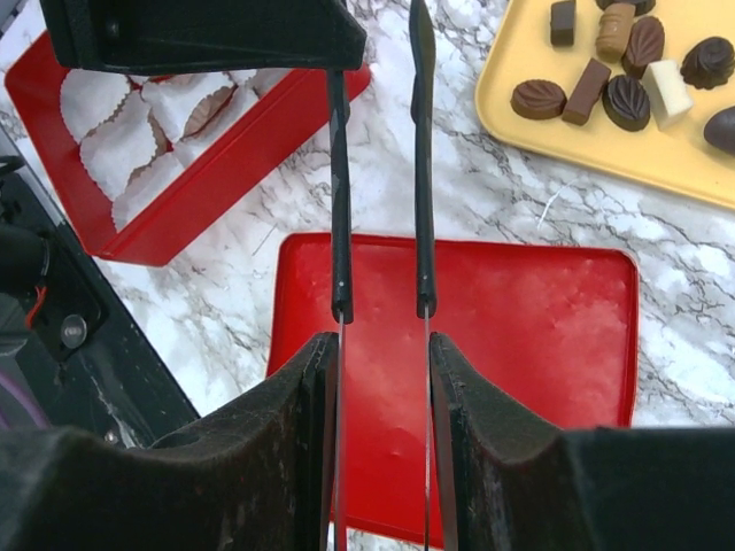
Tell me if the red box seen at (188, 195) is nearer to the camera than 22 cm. No
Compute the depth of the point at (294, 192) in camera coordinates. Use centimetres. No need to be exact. Depth: 39 cm.
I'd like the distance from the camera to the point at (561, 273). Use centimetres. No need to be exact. 31 cm.
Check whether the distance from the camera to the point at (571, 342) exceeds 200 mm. Yes
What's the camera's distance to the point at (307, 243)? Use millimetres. Somewhere near 385 mm.
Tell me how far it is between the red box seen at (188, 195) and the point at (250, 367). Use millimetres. My estimate is 138 mm.
